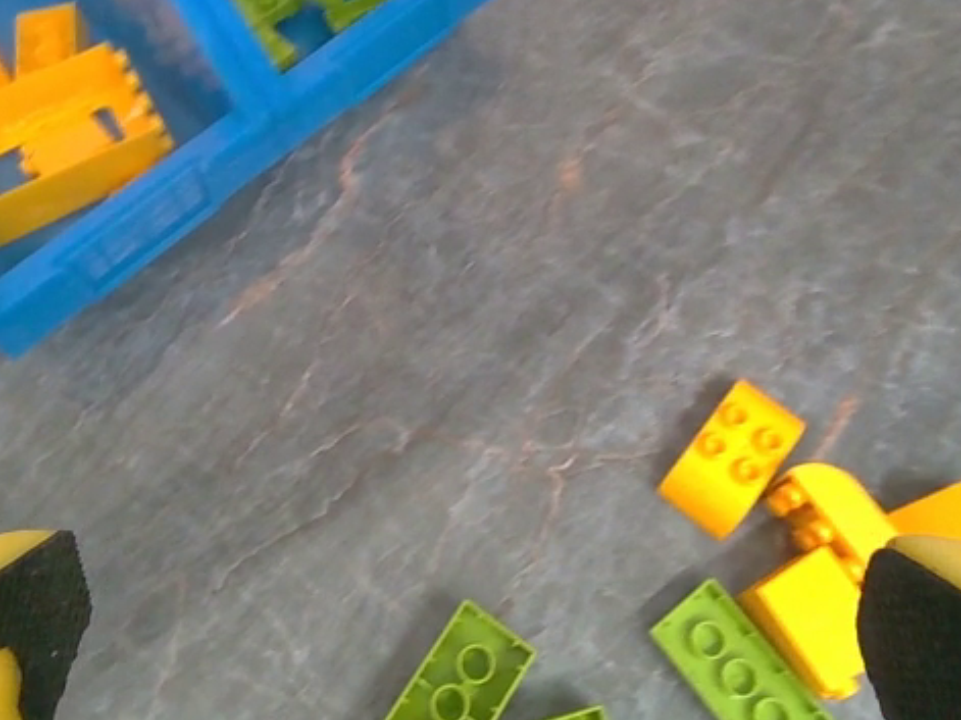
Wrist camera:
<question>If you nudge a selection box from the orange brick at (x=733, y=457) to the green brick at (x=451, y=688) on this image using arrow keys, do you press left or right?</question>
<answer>Left</answer>
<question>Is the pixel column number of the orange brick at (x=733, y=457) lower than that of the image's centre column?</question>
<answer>No</answer>
